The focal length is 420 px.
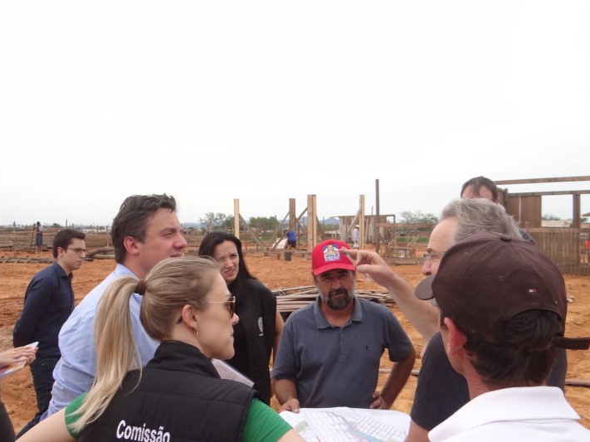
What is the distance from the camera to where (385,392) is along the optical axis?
2942mm

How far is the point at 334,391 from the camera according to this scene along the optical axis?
8.92 feet

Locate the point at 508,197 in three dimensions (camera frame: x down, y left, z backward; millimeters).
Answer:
(-857, -7926, -15713)

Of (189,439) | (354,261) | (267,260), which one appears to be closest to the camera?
(189,439)

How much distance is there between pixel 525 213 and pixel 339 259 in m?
14.9

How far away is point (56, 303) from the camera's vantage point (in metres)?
3.94

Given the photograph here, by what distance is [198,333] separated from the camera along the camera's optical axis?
5.18ft

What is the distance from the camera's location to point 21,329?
3752 mm

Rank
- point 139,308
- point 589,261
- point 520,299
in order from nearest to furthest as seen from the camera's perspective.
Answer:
1. point 520,299
2. point 139,308
3. point 589,261

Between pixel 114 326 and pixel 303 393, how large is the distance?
164cm

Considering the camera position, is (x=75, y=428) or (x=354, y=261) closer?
(x=75, y=428)

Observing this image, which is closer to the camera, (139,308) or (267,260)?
(139,308)

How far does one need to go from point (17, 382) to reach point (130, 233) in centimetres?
564

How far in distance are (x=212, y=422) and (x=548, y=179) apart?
1618 centimetres

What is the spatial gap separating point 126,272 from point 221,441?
1.28 metres

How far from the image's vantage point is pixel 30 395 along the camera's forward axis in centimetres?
590

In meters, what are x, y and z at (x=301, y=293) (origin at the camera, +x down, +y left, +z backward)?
(1.71, -0.15, -9.94)

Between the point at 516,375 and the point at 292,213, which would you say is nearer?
the point at 516,375

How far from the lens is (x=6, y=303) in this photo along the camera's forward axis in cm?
1205

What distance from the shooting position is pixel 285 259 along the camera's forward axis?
2054cm

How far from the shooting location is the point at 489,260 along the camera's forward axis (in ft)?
3.46

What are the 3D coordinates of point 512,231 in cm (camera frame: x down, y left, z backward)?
(5, -98, -190)

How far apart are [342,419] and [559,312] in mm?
1412
